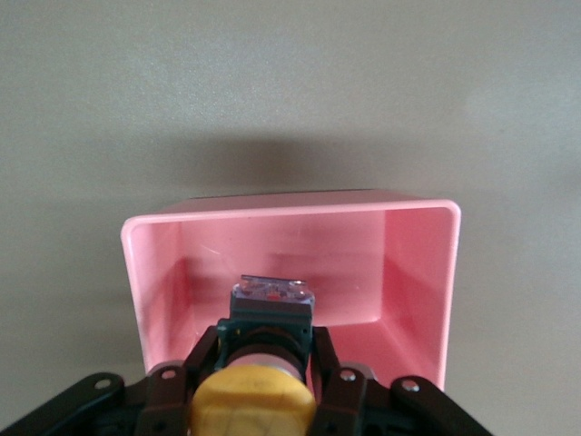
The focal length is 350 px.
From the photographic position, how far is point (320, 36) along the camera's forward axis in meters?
0.20

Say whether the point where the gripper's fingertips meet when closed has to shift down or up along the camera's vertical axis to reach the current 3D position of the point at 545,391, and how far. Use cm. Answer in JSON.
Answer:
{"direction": "down", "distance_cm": 8.0}

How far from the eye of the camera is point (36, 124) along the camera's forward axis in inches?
7.52

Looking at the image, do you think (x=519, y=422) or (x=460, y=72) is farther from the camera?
(x=519, y=422)

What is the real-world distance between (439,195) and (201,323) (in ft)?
0.58

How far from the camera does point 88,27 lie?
183mm

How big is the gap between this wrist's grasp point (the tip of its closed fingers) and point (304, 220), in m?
0.09

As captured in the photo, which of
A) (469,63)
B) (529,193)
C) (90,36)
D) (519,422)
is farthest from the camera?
(519,422)

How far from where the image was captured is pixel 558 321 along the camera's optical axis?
0.872ft

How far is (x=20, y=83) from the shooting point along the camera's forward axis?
0.18 metres

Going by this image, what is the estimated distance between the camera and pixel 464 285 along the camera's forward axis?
24.9 centimetres

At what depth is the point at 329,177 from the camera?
218mm

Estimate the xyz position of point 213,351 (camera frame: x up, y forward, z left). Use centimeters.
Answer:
(-5.3, 14.1, 3.2)

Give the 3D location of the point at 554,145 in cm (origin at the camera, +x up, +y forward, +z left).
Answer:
(4.9, 23.1, -17.4)

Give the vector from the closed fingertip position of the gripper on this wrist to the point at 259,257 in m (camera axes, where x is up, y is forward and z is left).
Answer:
(0.035, 0.061, 0.011)

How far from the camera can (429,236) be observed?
0.18m

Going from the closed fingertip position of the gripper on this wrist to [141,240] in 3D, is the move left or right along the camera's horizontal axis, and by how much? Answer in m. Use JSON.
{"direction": "left", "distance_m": 0.054}

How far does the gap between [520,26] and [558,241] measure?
14.7 centimetres

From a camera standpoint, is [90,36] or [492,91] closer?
[90,36]

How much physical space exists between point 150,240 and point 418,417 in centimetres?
12.8

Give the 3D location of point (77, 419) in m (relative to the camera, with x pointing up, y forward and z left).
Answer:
(-0.054, 0.094, 0.058)

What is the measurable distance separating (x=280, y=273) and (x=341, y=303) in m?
0.05

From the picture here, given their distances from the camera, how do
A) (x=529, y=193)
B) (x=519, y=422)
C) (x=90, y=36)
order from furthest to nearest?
(x=519, y=422) > (x=529, y=193) > (x=90, y=36)

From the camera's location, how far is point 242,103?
0.661 feet

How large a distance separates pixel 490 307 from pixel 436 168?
0.378 feet

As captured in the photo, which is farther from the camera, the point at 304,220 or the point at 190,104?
the point at 304,220

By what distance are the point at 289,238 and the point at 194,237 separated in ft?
0.19
